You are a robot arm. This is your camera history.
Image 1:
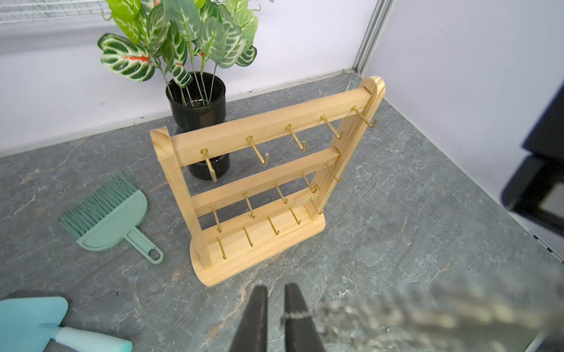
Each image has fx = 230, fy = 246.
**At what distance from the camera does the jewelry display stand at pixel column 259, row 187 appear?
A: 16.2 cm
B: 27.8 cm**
B

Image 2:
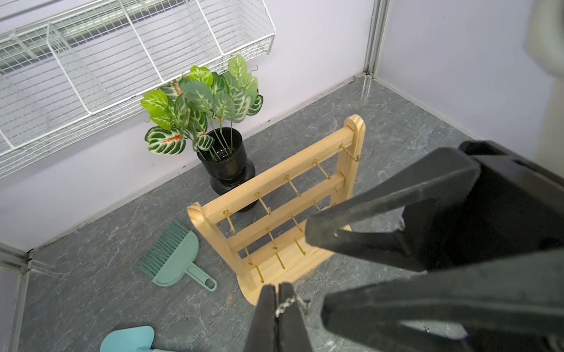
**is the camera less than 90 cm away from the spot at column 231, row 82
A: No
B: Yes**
B

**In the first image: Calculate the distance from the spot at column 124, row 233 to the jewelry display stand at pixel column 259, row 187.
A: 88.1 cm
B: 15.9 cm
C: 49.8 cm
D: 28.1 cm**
D

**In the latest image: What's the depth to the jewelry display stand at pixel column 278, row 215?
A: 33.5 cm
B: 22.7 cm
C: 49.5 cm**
A

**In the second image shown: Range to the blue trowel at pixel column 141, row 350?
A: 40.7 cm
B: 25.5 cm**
A

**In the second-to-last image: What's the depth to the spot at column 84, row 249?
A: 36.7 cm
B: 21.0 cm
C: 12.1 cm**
A

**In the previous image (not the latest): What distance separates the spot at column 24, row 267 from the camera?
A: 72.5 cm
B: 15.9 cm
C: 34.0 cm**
C

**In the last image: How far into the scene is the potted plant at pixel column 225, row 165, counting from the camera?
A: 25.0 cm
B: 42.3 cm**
B

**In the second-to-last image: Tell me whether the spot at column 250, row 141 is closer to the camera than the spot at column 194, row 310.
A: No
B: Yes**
B

